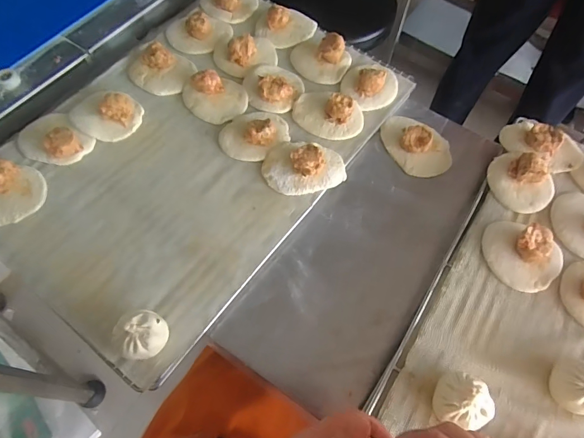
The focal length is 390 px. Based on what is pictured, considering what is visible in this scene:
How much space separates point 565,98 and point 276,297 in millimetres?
1051

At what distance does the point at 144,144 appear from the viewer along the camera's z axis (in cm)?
56.4

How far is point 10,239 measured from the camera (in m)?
0.48

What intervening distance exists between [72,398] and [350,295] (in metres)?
0.91

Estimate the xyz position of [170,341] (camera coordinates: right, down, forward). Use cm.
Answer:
(-14.0, 14.2, 44.1)

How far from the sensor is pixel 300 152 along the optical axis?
0.53m

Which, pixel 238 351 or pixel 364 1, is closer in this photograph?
pixel 238 351

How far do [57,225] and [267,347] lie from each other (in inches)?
12.05

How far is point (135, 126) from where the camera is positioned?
0.57 m

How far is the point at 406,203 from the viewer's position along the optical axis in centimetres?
55.7

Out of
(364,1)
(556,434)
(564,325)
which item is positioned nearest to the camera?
(556,434)

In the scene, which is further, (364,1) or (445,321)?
(364,1)

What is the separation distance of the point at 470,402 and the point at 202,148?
0.45 meters

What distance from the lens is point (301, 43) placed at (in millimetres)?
664

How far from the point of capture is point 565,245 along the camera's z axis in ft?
1.63

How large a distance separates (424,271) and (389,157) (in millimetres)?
186

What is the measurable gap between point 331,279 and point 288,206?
0.369ft

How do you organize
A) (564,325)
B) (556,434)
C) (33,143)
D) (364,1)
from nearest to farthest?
(556,434)
(564,325)
(33,143)
(364,1)

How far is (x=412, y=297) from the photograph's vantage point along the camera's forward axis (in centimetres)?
48.7

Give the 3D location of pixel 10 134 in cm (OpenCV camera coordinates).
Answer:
(-41.2, -12.2, 58.0)

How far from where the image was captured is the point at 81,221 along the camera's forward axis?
50.1 cm

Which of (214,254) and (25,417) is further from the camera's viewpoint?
(25,417)

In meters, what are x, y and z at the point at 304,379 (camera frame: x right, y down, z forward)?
(0.014, 0.188, 0.446)
